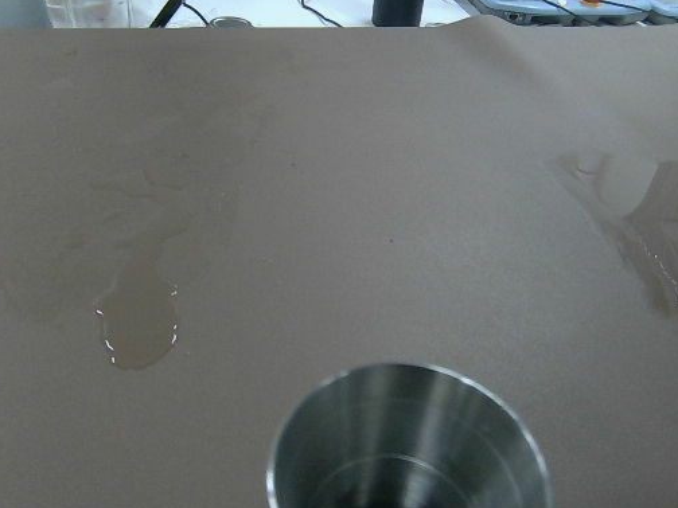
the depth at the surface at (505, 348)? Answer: 28.8 cm
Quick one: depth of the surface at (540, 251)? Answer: 34.9 cm
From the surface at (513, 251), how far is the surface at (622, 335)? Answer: 7.4 cm
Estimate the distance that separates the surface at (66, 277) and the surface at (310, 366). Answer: 12.6 cm
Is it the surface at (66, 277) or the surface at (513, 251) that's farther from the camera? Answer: the surface at (513, 251)
